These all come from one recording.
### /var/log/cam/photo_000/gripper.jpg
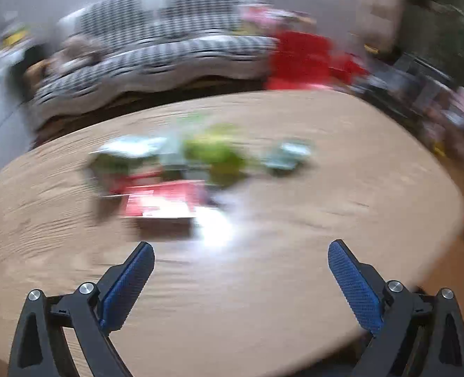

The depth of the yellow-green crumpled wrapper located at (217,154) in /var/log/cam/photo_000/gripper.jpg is 28.1 centimeters.
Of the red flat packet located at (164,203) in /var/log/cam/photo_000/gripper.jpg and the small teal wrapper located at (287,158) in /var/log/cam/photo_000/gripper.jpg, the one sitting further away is the small teal wrapper.
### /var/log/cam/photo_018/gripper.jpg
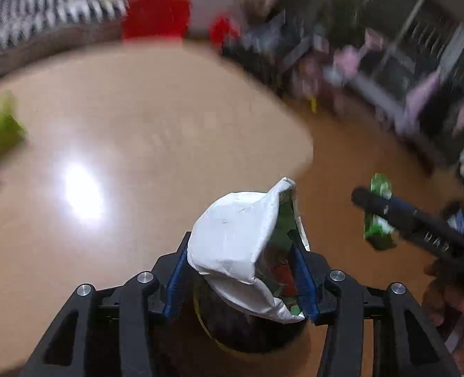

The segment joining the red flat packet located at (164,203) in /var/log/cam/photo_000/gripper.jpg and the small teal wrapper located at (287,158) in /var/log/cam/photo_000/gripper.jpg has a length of 18.2 centimeters.
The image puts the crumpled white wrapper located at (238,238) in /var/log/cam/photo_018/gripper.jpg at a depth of 8.9 centimeters.
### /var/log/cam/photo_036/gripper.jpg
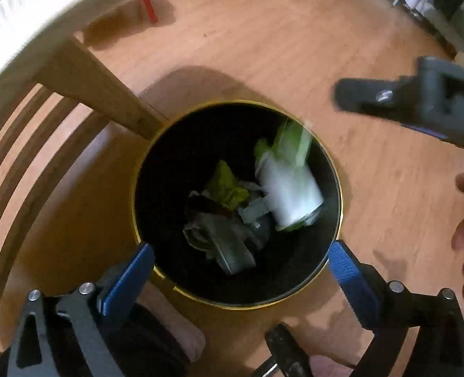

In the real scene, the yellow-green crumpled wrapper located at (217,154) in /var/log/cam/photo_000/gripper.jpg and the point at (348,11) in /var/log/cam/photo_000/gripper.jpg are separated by 243.8 centimeters, point to point.
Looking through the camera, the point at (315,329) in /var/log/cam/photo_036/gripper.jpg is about 49.6 centimeters away.
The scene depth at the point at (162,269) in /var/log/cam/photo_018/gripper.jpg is 8.5 centimeters.
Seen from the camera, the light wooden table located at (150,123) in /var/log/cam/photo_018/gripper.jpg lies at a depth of 26.4 centimeters.
